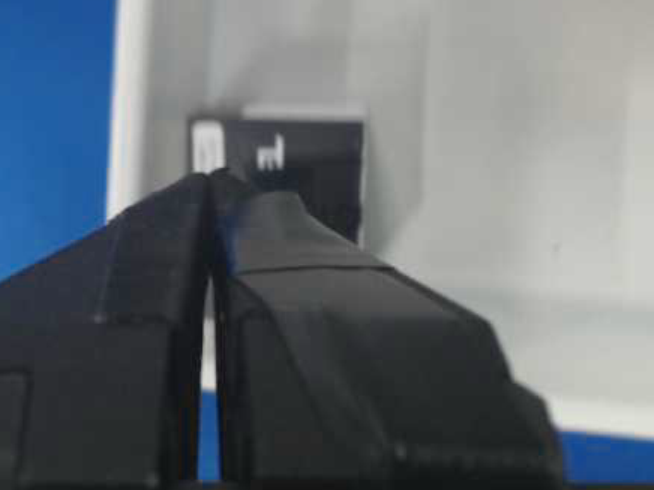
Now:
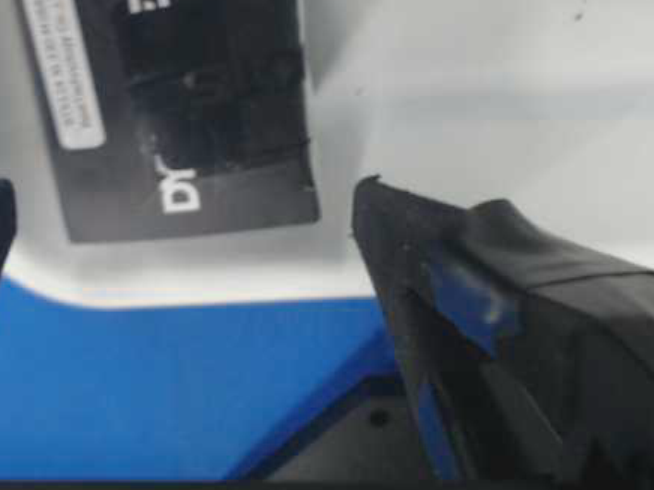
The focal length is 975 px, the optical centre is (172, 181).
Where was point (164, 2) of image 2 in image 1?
[279, 162]
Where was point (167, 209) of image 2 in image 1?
hidden
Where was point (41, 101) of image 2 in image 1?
hidden
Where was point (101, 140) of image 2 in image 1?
hidden
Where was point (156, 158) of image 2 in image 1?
hidden
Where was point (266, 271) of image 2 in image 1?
hidden
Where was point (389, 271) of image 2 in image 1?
on the gripper
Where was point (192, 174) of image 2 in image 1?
hidden
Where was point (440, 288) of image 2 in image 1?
on the gripper
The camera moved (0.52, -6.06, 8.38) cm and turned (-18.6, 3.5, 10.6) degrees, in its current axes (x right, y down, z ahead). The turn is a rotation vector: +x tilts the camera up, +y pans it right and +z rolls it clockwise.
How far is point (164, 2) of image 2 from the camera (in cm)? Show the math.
Match in image 1: (279, 162)
Lens distortion: small
With the camera's turn undone = (279, 162) rotated by (18.6, -3.5, -10.6) degrees = (188, -181)
Disparity in y = -181 - 2 = -183 px
Pixels from centre = -181 - 181 = -362 px
Depth = (focal length * move down - pixels from centre * move ahead) / disparity = (975 * (-6.06) - (-362) * 8.38) / (-183) = (-5908.5 - (-3033.56)) / (-183) = -2874.94 / (-183) = 15.7 cm
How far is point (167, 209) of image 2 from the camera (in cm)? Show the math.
Match in image 1: hidden, so can't triangulate
Depth by eye: about 17.5 cm
